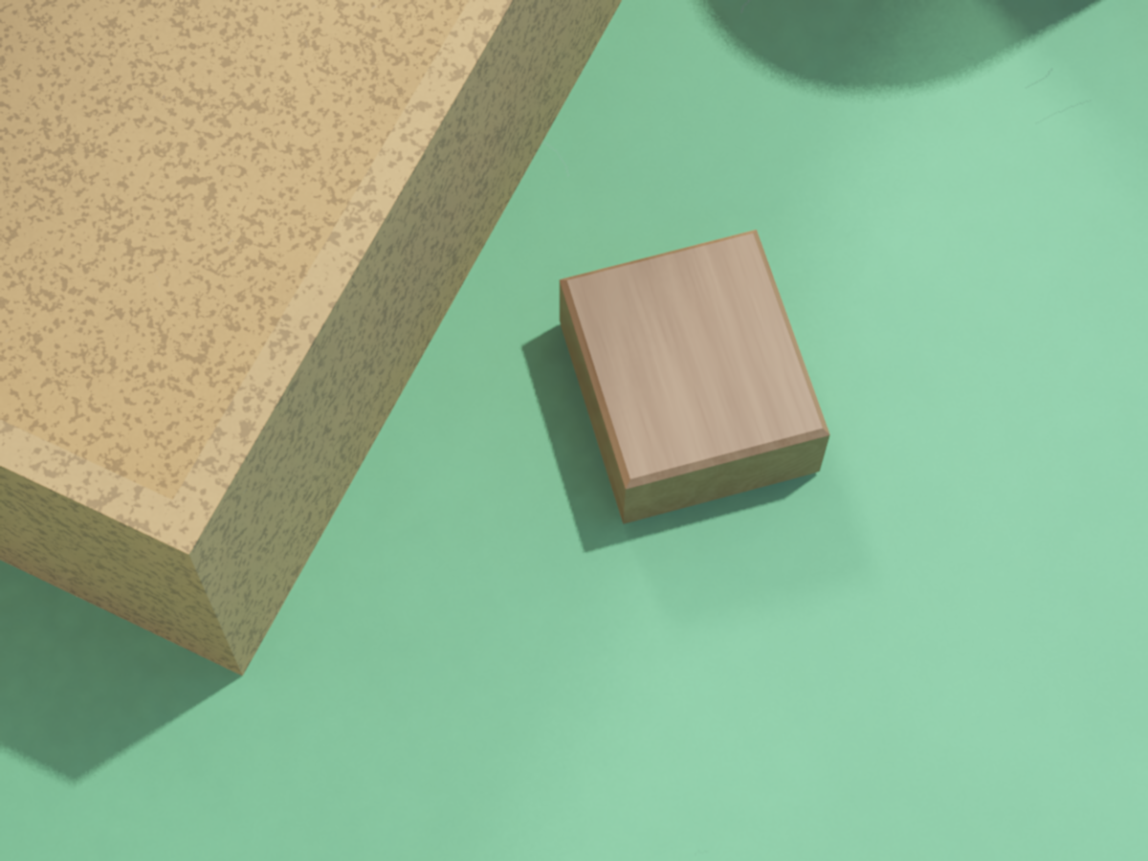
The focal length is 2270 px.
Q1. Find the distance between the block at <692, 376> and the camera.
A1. approximately 47.7 centimeters

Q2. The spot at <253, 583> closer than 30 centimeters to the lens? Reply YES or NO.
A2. NO

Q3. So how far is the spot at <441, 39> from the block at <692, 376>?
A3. approximately 11.3 centimeters

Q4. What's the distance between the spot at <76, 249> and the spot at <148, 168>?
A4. approximately 2.5 centimeters

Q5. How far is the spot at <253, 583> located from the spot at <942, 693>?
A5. approximately 14.5 centimeters

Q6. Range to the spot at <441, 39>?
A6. approximately 53.3 centimeters

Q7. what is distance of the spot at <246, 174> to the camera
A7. approximately 51.9 centimeters

